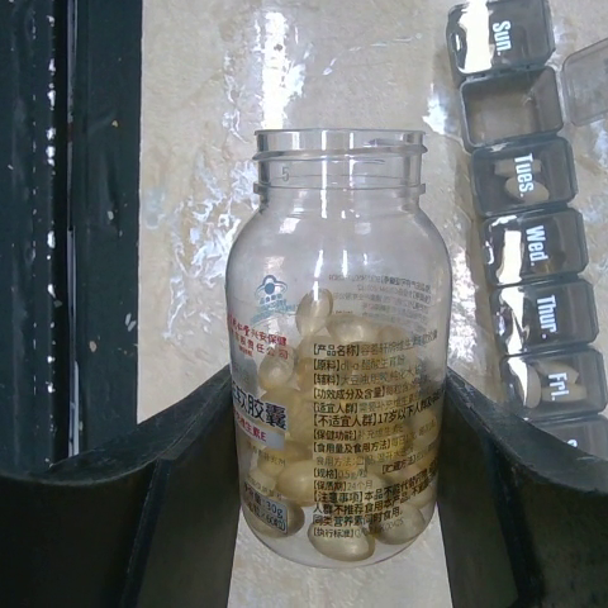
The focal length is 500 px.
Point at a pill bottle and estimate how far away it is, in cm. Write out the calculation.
Pixel: (338, 285)
Endpoints: (338, 129), (338, 566)
Apparent size = 566 − 129 = 437 px
True size ≈ 9.0 cm
Distance = focal length × true size / apparent size = 500 × 9.0 / 437 = 10.3 cm
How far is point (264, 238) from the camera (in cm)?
9.6
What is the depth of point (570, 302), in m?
0.20
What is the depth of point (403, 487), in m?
0.11
